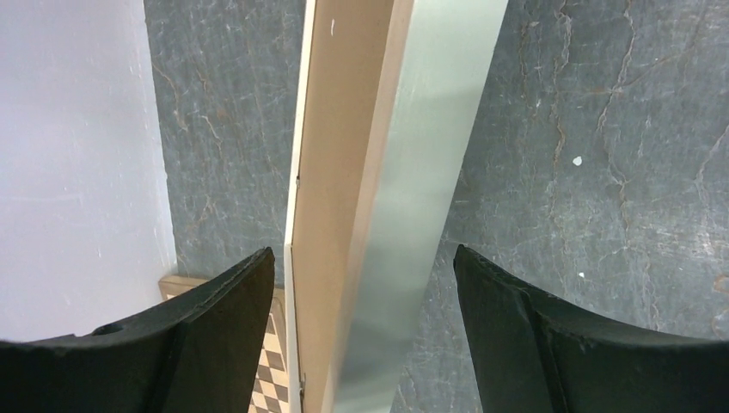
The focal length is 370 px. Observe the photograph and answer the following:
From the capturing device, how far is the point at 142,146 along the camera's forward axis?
1.843 feet

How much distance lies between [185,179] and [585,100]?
0.523 meters

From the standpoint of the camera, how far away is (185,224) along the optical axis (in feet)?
1.936

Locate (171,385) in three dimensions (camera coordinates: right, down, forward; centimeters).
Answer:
(-3.7, 3.3, 6.9)

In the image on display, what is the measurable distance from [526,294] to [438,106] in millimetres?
53

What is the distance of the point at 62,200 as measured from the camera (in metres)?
0.489

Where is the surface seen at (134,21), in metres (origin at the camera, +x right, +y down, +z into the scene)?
(-0.325, -0.258, 0.507)

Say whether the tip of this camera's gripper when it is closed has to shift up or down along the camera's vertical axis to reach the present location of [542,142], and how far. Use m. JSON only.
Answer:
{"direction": "up", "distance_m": 0.072}

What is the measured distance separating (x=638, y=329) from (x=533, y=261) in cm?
27.9

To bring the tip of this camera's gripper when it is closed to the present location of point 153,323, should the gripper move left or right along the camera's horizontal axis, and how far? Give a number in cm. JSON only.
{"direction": "left", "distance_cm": 4.2}

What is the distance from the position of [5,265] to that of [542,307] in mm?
614

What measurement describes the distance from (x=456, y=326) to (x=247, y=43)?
1.289 ft

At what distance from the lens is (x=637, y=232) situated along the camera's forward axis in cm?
28.8

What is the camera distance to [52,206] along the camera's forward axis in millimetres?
480

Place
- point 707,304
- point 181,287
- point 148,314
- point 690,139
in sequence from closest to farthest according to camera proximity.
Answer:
1. point 148,314
2. point 690,139
3. point 707,304
4. point 181,287

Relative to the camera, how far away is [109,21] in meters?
0.488

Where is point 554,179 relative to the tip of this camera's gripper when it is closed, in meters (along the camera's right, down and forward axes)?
(0.154, -0.042, 0.157)

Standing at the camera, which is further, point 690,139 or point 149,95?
point 149,95

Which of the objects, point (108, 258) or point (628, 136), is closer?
point (628, 136)

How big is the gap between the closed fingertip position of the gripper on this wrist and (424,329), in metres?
0.297

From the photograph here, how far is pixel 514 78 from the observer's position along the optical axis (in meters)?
0.300

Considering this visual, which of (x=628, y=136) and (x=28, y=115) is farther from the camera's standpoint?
(x=28, y=115)

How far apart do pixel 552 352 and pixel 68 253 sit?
630 millimetres

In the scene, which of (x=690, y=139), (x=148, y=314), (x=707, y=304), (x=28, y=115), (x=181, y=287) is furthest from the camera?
(x=181, y=287)

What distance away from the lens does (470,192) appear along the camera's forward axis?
34.6 cm

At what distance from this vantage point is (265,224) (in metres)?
0.497

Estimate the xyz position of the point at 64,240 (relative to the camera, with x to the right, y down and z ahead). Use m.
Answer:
(-0.417, 0.044, 0.502)
